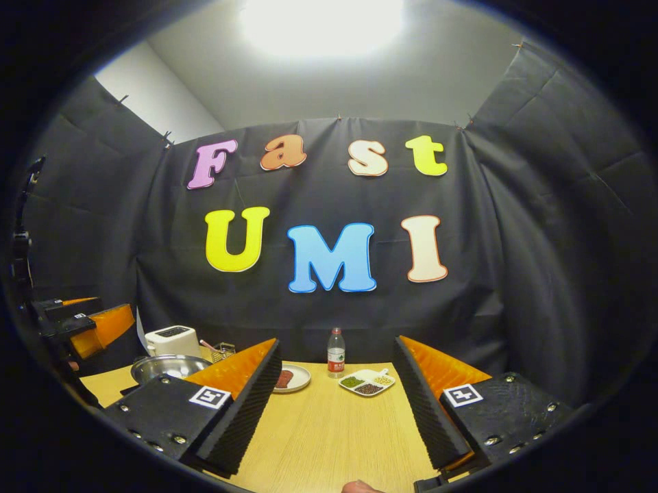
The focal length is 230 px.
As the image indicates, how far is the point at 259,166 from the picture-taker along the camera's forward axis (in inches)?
38.19

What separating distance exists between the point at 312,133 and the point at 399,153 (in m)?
0.45

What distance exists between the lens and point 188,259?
84.5cm

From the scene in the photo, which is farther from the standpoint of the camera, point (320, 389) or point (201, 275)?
point (201, 275)

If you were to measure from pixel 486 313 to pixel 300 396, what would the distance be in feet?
2.50

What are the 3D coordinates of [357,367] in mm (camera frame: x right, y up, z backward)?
(108, -532, -726)

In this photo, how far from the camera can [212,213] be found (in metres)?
0.90

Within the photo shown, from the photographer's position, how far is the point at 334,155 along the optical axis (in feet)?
3.11

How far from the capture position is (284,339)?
81.4 centimetres

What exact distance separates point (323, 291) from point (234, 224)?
0.52 m

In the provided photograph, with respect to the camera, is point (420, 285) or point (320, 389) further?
point (420, 285)

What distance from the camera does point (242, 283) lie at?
0.87 metres

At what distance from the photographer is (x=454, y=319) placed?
2.363 feet

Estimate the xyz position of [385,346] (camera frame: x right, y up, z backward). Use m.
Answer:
(0.220, -0.447, -0.757)

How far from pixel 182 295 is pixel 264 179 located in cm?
72.0

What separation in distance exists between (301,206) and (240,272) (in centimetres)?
41.5

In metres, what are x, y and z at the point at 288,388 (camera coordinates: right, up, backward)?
(-0.132, -0.503, -0.542)

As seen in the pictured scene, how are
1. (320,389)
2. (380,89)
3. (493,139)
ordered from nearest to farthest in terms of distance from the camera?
(320,389), (493,139), (380,89)

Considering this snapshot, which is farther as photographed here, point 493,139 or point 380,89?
point 380,89

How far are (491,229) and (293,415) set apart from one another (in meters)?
1.03

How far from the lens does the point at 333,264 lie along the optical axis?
85.1 cm

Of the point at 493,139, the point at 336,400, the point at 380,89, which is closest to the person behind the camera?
the point at 336,400

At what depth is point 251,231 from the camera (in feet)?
2.96
